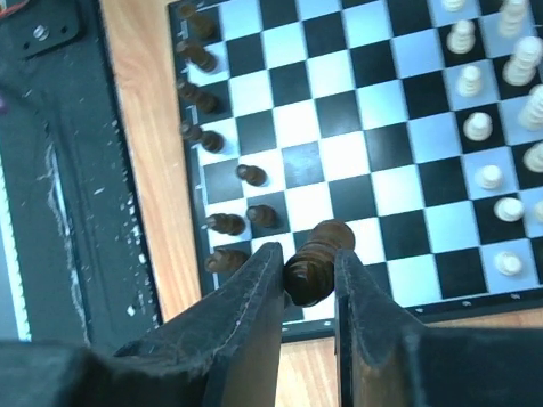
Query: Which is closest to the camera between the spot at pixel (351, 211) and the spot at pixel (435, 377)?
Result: spot at pixel (435, 377)
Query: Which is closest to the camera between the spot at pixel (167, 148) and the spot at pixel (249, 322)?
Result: spot at pixel (249, 322)
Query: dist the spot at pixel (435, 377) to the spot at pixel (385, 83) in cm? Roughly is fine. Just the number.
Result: 34
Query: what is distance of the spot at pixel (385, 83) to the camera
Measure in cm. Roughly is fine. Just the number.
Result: 35
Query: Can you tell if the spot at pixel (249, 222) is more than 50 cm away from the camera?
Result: No.
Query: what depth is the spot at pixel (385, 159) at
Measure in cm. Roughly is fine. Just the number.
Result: 34
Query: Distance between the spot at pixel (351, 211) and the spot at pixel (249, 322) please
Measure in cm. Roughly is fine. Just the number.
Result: 26
